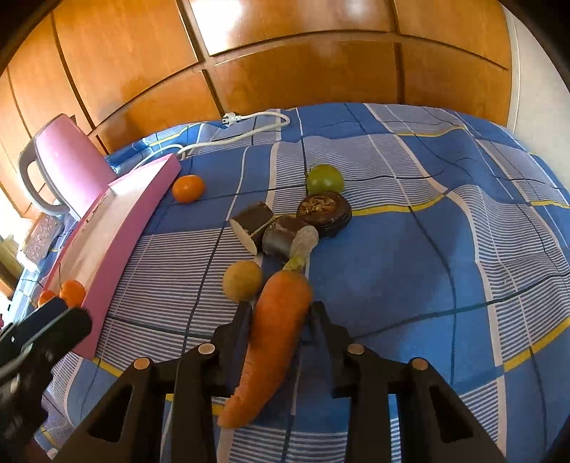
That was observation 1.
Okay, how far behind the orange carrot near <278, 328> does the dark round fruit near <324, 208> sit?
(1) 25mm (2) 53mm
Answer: (2) 53mm
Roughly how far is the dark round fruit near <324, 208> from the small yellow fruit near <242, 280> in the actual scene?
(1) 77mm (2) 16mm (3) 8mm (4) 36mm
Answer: (1) 77mm
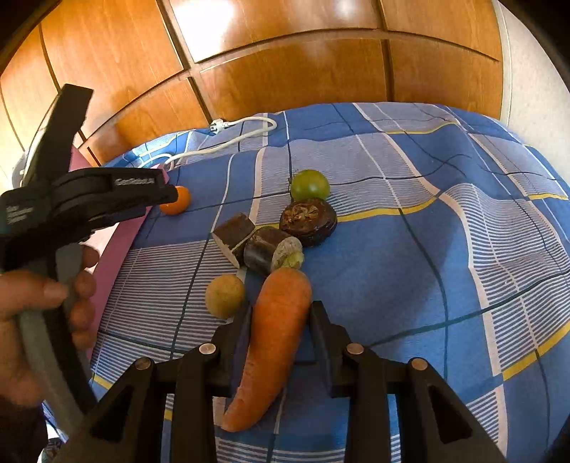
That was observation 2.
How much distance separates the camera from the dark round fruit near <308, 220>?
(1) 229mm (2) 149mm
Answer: (2) 149mm
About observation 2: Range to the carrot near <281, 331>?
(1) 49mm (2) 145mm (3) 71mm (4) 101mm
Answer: (4) 101mm
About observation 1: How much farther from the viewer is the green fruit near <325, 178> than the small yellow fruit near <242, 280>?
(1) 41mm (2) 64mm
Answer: (1) 41mm
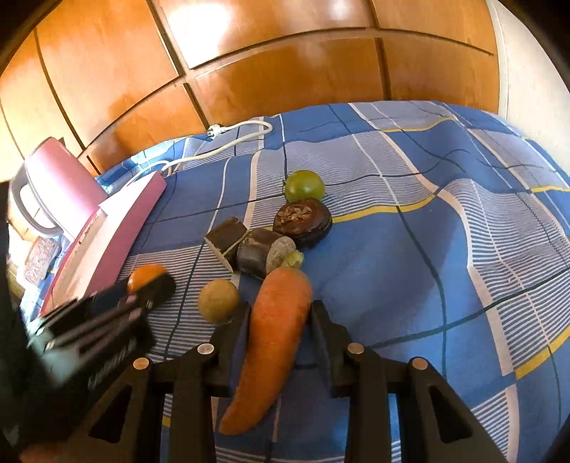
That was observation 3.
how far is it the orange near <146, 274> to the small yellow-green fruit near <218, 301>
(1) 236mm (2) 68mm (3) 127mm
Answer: (2) 68mm
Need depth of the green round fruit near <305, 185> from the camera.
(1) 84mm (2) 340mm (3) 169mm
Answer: (3) 169mm
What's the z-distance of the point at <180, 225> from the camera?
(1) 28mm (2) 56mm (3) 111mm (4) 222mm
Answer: (4) 222mm
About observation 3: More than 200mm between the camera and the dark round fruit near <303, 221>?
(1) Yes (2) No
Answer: (2) No
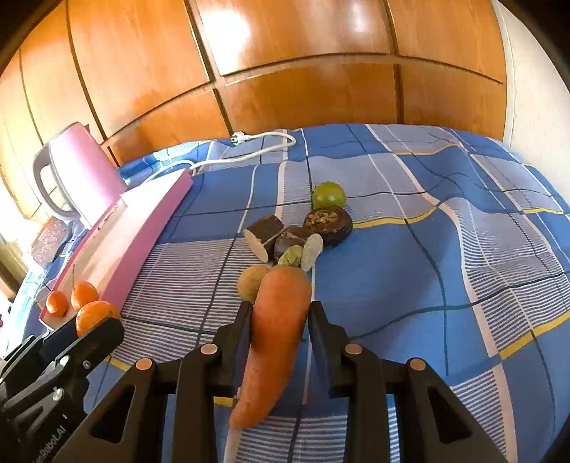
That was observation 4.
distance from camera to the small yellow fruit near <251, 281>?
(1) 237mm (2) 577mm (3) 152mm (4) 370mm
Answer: (3) 152mm
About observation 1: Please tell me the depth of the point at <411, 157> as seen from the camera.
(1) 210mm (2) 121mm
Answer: (1) 210mm
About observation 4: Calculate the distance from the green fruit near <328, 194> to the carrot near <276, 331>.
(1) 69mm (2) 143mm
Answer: (2) 143mm
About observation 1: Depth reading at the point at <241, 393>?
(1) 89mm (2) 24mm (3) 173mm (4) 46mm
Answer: (1) 89mm
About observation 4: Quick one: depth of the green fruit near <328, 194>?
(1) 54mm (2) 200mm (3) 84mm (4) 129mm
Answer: (2) 200mm
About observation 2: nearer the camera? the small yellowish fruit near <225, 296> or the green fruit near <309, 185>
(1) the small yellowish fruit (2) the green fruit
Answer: (1) the small yellowish fruit
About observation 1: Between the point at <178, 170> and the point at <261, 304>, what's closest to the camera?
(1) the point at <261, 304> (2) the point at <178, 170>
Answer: (1) the point at <261, 304>
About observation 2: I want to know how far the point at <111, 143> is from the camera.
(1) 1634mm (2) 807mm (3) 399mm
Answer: (3) 399mm
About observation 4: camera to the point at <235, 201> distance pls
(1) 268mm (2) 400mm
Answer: (1) 268mm
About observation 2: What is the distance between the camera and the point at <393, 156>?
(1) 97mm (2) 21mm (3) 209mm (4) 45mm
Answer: (3) 209mm
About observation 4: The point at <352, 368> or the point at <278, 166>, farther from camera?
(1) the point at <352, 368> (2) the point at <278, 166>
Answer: (2) the point at <278, 166>
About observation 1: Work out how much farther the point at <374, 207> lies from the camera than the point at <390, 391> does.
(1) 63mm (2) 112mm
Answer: (2) 112mm
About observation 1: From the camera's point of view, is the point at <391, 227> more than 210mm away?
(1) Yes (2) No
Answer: (2) No
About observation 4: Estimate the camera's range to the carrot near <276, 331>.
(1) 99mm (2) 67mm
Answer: (1) 99mm
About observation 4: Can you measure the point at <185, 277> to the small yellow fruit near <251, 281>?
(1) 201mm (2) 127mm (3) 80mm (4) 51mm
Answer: (3) 80mm
